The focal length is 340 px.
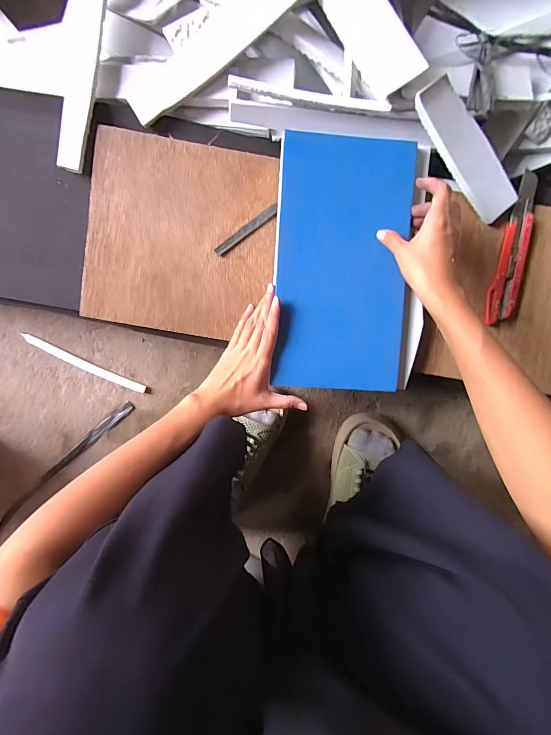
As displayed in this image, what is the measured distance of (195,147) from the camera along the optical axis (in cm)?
40.9

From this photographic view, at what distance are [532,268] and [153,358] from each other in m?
0.529

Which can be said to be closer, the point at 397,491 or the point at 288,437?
the point at 397,491

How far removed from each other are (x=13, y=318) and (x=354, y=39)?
0.567 meters

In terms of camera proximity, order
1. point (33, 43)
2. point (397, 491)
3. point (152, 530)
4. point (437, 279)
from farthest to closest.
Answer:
point (33, 43), point (397, 491), point (437, 279), point (152, 530)

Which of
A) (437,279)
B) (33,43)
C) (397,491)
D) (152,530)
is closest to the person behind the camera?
(152,530)

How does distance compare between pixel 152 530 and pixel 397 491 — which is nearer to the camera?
pixel 152 530

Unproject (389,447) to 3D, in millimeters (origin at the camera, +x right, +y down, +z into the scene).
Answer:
(166, 115, 495)

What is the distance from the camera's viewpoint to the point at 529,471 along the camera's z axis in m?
0.268

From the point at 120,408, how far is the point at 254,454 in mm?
224

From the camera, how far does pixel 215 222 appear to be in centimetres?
41.8

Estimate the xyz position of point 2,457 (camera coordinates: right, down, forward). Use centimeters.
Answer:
(-43.2, 14.3, 54.3)

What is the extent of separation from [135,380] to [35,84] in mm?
385

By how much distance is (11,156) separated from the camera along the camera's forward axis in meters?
0.419

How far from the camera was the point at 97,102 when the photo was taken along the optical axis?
0.397 metres

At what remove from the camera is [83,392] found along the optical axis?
526 millimetres

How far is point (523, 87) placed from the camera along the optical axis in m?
0.387

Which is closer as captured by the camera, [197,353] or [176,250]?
[176,250]

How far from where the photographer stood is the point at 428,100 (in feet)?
1.161

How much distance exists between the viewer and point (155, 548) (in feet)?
0.604

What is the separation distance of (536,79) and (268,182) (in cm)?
32.8

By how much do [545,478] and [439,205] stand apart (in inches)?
10.24

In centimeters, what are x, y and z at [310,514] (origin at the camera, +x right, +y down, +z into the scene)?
(5.6, 24.0, 55.7)
